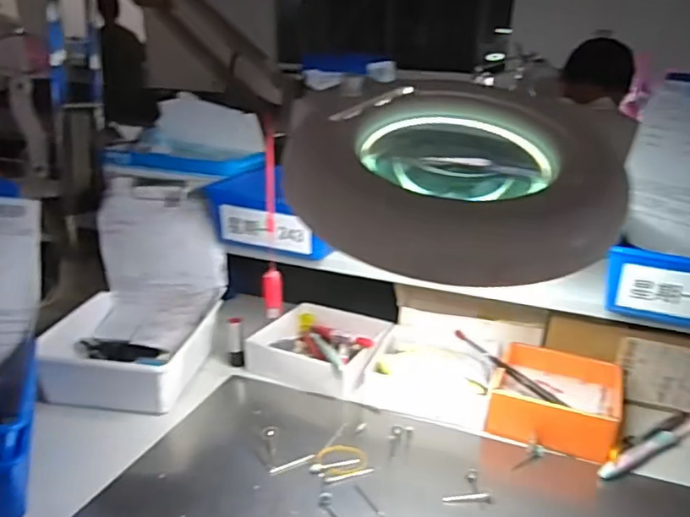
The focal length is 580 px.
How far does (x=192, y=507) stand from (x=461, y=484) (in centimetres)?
22.9

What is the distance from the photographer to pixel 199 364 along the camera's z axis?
66.7cm

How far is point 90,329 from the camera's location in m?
0.67

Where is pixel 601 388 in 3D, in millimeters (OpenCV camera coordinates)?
(269, 136, 585)

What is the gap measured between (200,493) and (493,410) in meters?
0.29

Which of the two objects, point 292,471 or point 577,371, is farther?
point 577,371

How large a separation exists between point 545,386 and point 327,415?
23.6 centimetres

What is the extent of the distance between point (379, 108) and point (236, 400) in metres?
0.43

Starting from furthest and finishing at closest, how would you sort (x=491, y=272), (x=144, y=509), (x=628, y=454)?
(x=628, y=454) → (x=144, y=509) → (x=491, y=272)

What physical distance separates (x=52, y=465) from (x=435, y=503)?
0.37 m

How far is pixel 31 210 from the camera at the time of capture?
1.844 ft

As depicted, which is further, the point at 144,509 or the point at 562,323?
the point at 562,323

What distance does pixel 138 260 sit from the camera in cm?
70.6

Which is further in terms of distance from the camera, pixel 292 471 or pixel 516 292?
pixel 516 292

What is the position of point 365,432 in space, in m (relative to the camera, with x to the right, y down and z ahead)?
(0.021, 0.172, 0.554)

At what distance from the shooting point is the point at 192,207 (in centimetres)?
69.2

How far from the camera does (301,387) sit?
2.072ft

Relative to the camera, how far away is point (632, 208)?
0.62 metres

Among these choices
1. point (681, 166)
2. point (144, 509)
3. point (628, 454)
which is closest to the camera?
point (144, 509)

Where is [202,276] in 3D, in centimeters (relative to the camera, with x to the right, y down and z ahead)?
(-17.3, 2.4, 70.8)

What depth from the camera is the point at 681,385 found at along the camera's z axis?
0.59 metres

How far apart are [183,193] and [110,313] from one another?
17.0 cm

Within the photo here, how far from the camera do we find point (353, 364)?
61.8 cm
